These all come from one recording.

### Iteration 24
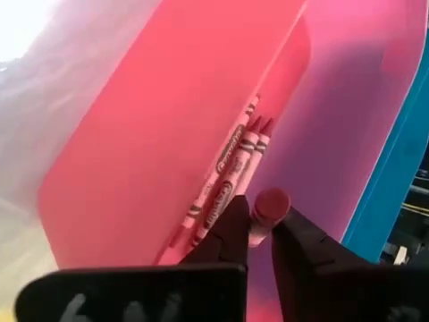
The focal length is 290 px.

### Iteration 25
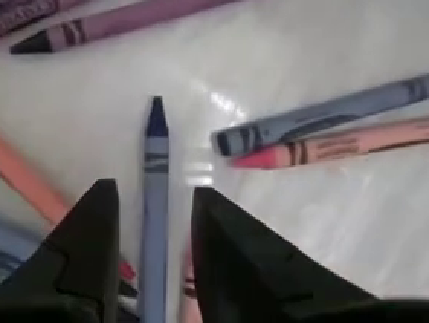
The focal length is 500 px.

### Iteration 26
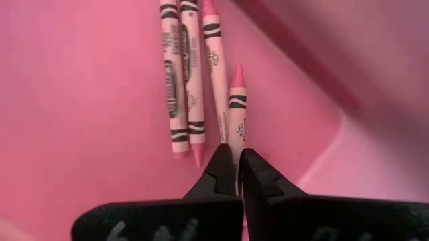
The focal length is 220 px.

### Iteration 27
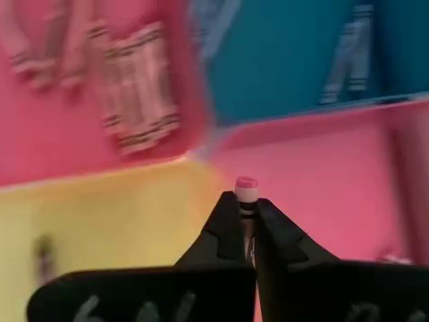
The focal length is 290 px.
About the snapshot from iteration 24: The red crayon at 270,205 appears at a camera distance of 9.3 cm.
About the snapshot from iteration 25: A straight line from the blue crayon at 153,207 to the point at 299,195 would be 5.4 cm long.
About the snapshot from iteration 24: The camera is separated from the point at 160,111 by 10.3 cm.
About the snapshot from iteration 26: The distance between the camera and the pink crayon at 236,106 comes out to 10.2 cm.
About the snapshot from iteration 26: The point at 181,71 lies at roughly 10.3 cm from the camera.
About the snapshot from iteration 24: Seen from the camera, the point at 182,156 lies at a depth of 9.6 cm.
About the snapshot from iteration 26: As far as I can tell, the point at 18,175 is 10.5 cm from the camera.
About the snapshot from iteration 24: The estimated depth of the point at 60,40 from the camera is 9.1 cm.
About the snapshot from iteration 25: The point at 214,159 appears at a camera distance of 17.8 cm.
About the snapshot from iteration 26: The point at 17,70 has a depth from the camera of 10.3 cm.
